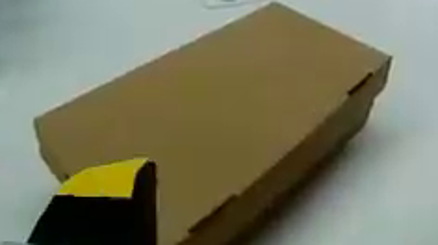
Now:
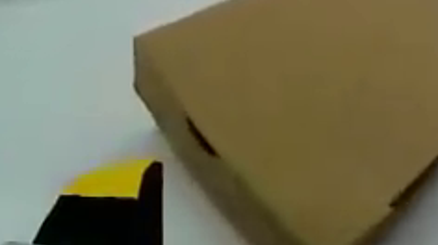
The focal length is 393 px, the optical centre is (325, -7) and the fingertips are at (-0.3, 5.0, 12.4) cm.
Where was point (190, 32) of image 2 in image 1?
[78, 111]
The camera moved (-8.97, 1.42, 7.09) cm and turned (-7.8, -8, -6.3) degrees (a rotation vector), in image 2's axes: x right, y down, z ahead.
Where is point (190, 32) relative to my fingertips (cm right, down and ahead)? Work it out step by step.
Same point in image 1: (78, 111)
Lens distortion: too large to triangulate
Depth ≈ 21.1 cm
Right of the camera ≈ -7.6 cm
Down from the camera ≈ 2.2 cm
From the fingertips = (right, down, depth) − fingertips = (-7.6, 2.2, 21.1) − (-0.3, 5.0, 12.4) = (-7.3, -2.8, 8.7) cm
Is that point where the fingertips would close? no
